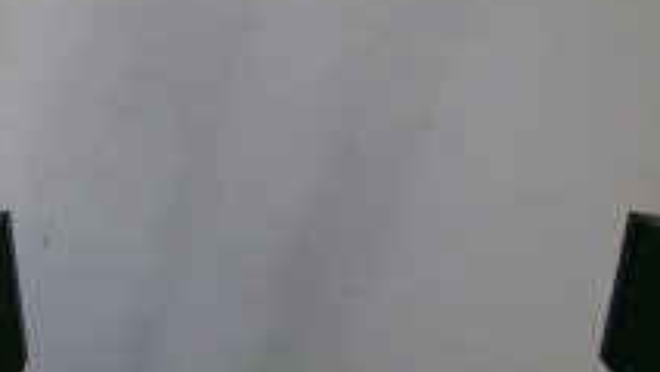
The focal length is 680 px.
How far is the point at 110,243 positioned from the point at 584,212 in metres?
0.18

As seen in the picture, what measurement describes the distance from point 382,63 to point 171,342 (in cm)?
13.1

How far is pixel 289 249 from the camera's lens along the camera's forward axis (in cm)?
25.2

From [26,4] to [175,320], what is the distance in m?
0.14

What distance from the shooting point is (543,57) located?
0.26 m

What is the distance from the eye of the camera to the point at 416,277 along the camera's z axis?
0.829ft

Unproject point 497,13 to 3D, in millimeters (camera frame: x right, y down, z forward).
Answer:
(59, -62, 255)

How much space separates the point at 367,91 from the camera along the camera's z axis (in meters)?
0.25

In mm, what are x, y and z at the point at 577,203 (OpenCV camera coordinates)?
(89, 7, 254)

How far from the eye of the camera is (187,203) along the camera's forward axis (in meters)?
0.25

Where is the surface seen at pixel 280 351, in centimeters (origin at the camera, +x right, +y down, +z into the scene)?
(-1.9, 6.3, 25.1)

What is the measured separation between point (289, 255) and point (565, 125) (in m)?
0.11

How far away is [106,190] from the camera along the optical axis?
25.2 cm

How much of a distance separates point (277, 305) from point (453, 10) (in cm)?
12.6

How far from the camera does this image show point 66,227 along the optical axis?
0.825ft

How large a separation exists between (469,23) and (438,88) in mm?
26

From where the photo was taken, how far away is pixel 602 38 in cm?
25.6

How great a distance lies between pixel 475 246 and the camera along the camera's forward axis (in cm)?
25.3
